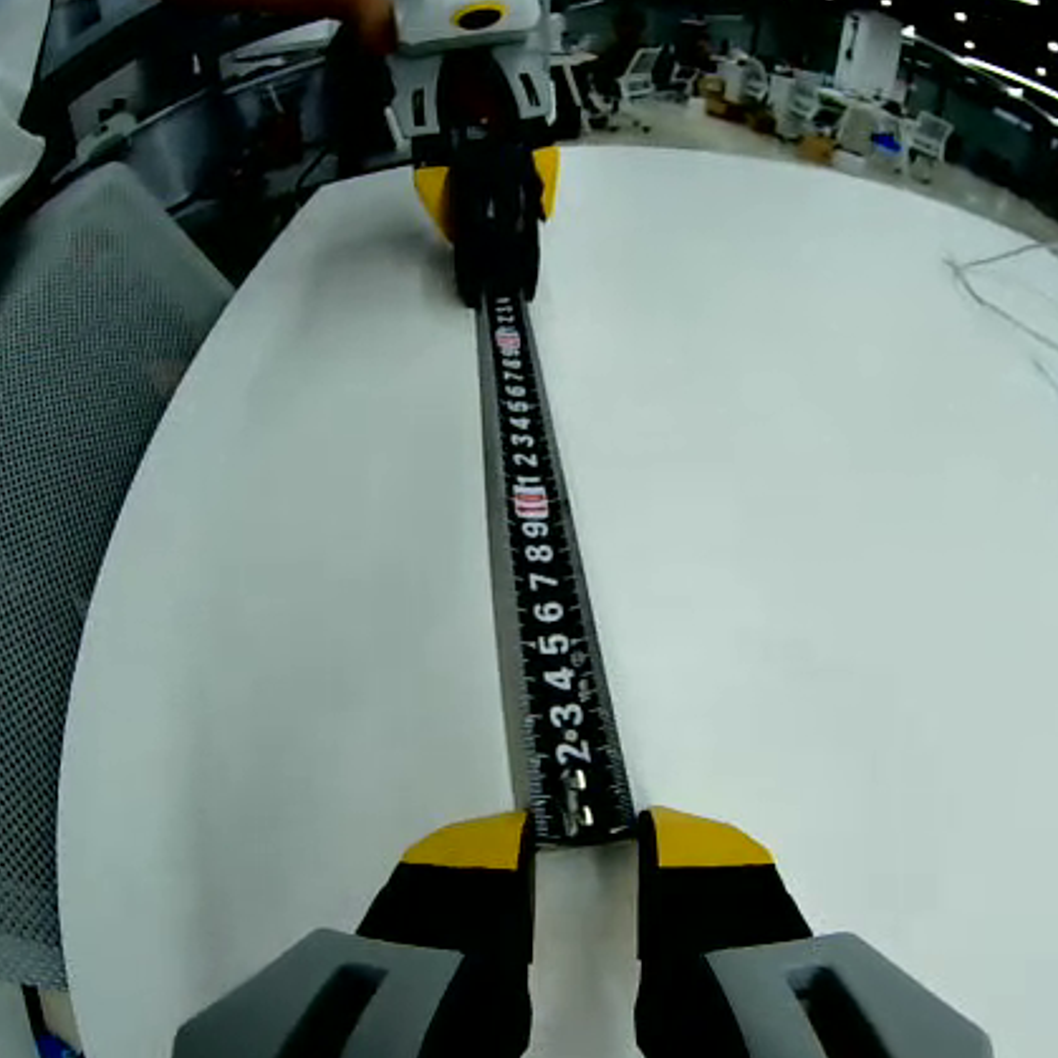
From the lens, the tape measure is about 0.12 m away.
